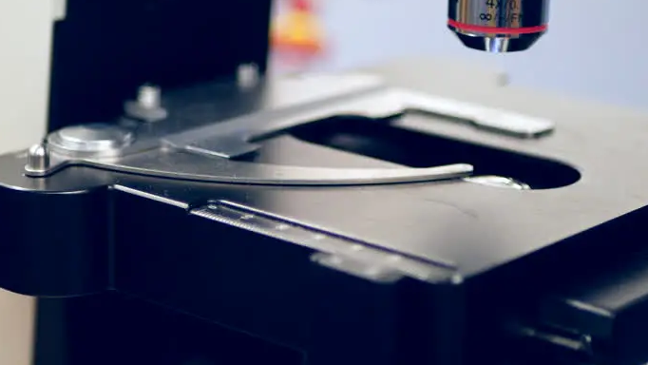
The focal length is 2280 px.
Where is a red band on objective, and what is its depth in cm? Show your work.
Position in the image: (496, 28)
Edges: (448, 26), (544, 30)
Apparent size = sqrt((544 - 448)^2 + (30 - 26)^2) = 96 px
True size ≈ 2.3 cm
Distance = focal length * true size / apparent size = 2280 * 2.3 / 96 = 54.6 cm
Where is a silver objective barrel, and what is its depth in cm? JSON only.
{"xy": [495, 7], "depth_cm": 54.3}
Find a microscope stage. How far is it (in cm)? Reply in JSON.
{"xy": [405, 232], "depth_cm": 51.4}
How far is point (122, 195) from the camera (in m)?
0.53
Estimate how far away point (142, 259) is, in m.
0.53
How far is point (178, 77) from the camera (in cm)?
63.7
